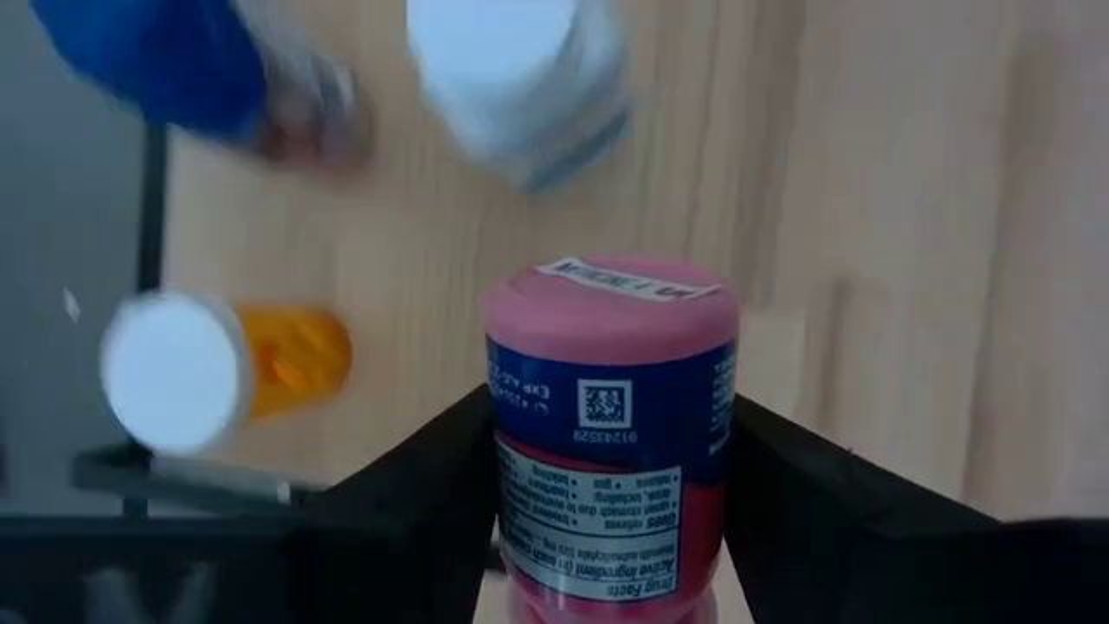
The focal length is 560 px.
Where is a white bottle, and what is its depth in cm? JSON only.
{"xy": [512, 78], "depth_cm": 12.0}
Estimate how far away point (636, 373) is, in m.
0.071
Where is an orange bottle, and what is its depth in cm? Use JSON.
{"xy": [219, 363], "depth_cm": 15.5}
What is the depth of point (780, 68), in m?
0.322
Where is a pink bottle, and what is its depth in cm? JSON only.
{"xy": [610, 432], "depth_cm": 7.3}
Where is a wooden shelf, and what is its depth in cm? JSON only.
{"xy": [869, 207], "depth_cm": 31.7}
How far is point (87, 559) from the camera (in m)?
0.033
